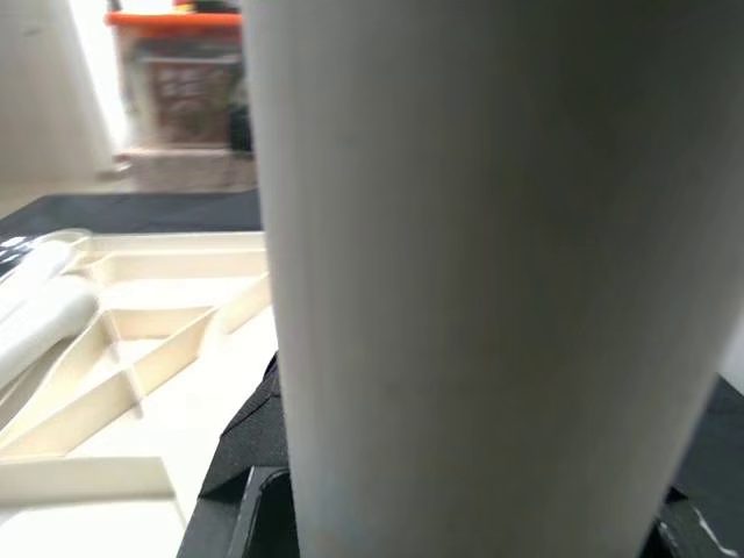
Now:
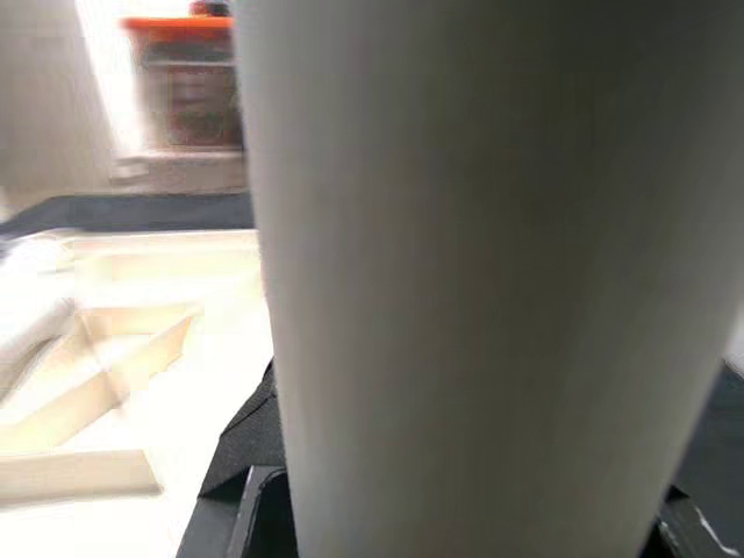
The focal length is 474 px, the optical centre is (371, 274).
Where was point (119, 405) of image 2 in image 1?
[136, 406]
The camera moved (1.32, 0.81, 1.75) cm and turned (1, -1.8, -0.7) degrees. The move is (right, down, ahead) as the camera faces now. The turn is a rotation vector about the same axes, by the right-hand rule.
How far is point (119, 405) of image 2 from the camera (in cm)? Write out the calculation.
In image 1: (136, 406)
Lens distortion: small
Without the rotation = (136, 406) rotated by (-1, 1.8, 0.7) degrees = (152, 410)
Disparity in x = 152 - 119 = 33 px
Pixels from centre = 152 - 371 = -219 px
Depth = (focal length × move right - pixels from centre × move ahead) / disparity = (474 × 1.32 - (-219) × 1.75) / 33 = (625.68 - (-383.25)) / 33 = 1008.93 / 33 = 30.6 cm
